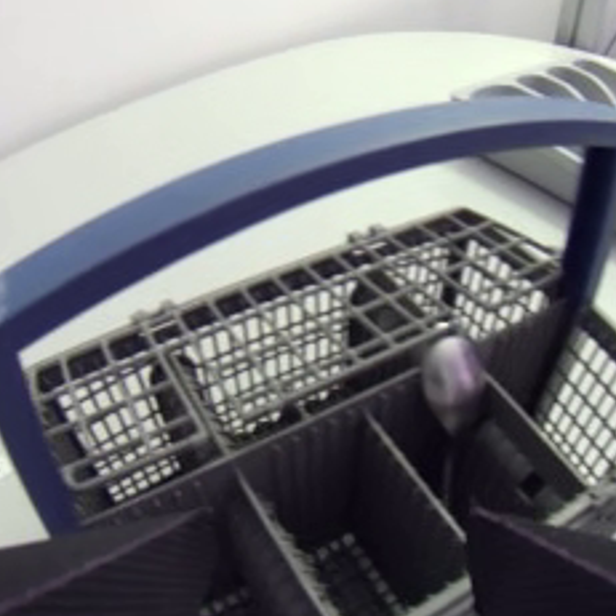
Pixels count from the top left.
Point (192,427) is 4.2 in above the work surface.
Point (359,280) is 4.6 in above the work surface.
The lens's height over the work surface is 11.1 in.
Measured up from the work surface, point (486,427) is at 3.6 in.
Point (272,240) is 0.0 in above the work surface.
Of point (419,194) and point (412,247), point (419,194) is lower.
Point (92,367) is 4.6 in above the work surface.
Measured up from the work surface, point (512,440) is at 3.7 in.
